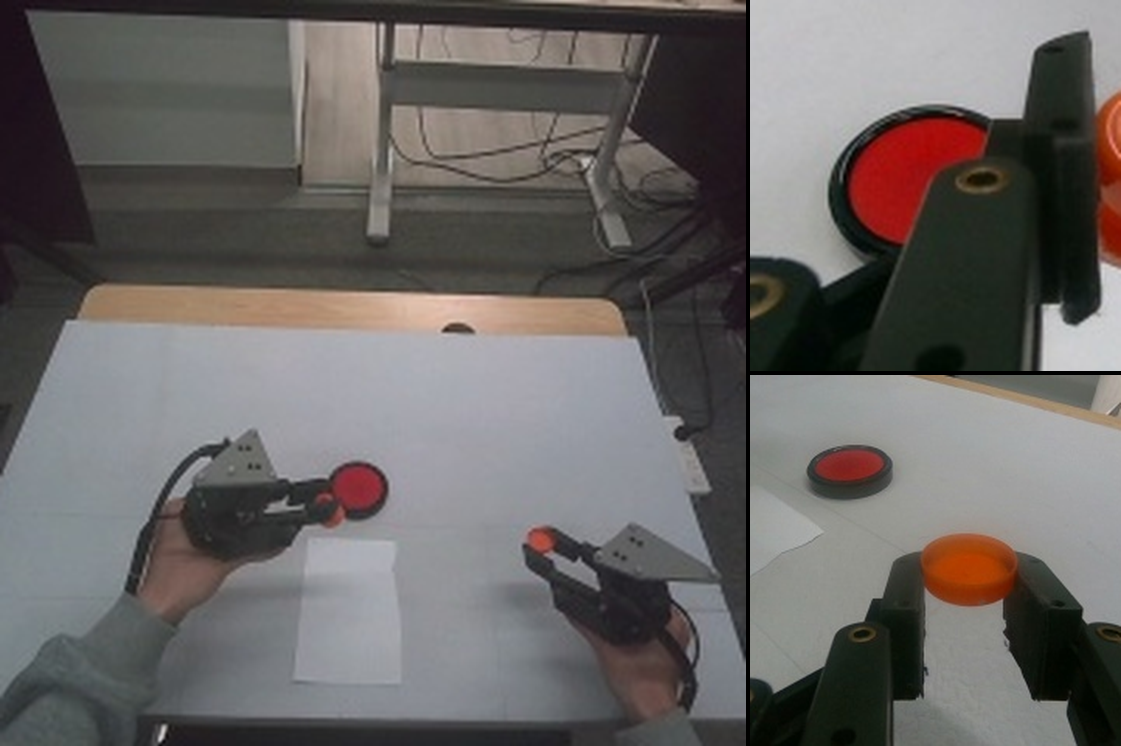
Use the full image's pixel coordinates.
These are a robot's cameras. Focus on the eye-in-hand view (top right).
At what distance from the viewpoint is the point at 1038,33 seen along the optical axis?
0.942 feet

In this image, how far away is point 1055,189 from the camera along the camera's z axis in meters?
0.080

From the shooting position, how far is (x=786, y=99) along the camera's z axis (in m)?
0.276

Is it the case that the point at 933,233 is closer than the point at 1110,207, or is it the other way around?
the point at 933,233

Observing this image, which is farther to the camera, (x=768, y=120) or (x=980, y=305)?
(x=768, y=120)

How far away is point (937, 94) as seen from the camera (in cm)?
27.0

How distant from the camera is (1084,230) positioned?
8.1 cm

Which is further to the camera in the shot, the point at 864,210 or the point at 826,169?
the point at 826,169

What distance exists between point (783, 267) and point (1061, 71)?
0.048 metres

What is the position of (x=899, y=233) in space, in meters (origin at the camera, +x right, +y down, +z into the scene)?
(-0.011, 0.016, 0.219)

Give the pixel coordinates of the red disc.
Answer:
(913,178)

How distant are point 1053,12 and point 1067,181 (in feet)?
0.768

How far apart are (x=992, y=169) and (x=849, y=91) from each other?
204mm

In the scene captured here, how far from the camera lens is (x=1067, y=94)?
0.086 m

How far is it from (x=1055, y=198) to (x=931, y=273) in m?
0.024

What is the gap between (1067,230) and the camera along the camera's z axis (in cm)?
8.1

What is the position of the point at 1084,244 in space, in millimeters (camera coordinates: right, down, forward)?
(19, 8, 82)

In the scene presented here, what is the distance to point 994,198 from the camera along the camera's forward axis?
2.89 inches
